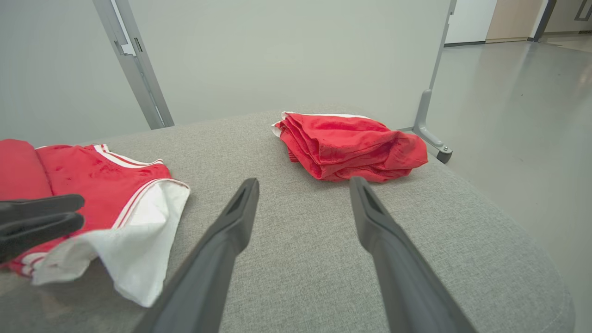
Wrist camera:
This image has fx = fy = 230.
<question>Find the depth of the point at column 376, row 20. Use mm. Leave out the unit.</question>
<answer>715</answer>
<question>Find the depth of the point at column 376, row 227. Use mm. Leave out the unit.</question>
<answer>77</answer>
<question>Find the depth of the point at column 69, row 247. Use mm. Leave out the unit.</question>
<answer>153</answer>
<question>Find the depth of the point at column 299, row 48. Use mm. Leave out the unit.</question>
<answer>712</answer>
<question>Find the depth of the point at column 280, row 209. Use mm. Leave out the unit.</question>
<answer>242</answer>
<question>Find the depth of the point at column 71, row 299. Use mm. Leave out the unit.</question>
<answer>174</answer>
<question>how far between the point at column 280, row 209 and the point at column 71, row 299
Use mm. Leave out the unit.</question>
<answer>190</answer>
